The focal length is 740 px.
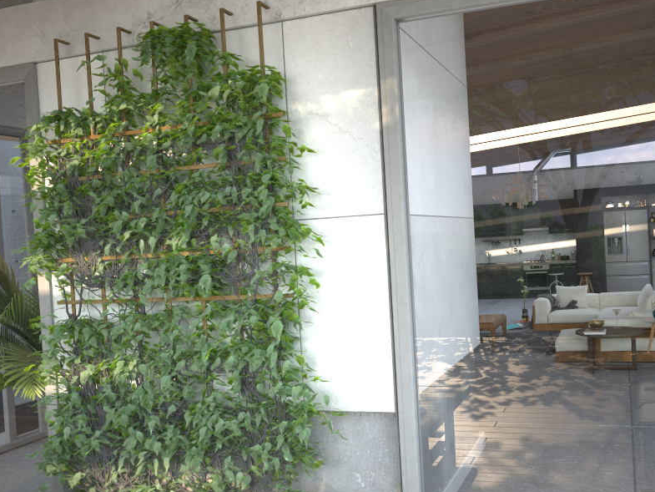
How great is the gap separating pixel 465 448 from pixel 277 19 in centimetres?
222

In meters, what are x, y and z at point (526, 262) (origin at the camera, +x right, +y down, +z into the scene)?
(0.88, 0.07, 3.25)

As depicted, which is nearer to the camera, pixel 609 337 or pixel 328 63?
pixel 609 337

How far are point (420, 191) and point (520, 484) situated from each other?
4.60ft

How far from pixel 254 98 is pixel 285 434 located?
159 centimetres

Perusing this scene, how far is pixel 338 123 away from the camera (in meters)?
3.54

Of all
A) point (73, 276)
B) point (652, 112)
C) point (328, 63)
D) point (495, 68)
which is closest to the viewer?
point (652, 112)

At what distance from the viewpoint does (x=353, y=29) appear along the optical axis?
11.5ft

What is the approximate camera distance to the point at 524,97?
3.24 m

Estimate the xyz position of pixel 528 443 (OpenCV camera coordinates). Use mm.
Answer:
(900, 885, 3265)

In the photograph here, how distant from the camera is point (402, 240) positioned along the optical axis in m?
3.42

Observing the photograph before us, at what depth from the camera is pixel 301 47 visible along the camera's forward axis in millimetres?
3603

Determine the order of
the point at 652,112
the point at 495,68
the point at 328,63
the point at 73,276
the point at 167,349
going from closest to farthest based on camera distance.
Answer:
the point at 652,112 → the point at 495,68 → the point at 328,63 → the point at 167,349 → the point at 73,276

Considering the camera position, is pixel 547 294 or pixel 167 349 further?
pixel 167 349

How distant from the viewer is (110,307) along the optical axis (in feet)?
13.3

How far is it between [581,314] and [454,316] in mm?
558

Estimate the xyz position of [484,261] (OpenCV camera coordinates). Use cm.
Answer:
(71, 7, 332)

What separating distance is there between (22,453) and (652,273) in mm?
3572

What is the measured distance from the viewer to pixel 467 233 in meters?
3.34

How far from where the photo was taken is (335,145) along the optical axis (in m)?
3.55

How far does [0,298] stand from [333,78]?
7.80ft

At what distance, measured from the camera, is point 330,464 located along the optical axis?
145 inches

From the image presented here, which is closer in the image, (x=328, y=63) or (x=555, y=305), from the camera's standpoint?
(x=555, y=305)
